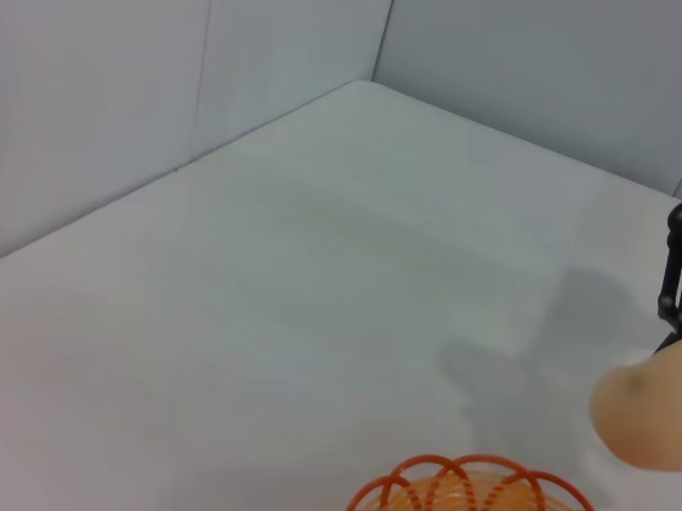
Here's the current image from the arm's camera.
Give me the range from the camera to the surface at 428,357.
A: 98 centimeters B: 12 centimeters C: 24 centimeters D: 49 centimeters
-> D
Give me the range from the camera to the surface at 193,65.
A: 31 centimeters B: 101 centimeters C: 56 centimeters D: 17 centimeters
-> C
Give me the range from the camera to the surface at 367,191.
A: 66 centimeters B: 39 centimeters
-> A
Give me the range from the camera to the surface at 234,503.
A: 35 centimeters B: 74 centimeters
-> A
Give me the range from the camera to the surface at 156,110.
A: 93 centimeters B: 54 centimeters
-> B
Give me the range from the camera to the surface at 102,417.
A: 66 centimeters B: 38 centimeters C: 22 centimeters D: 114 centimeters
-> B
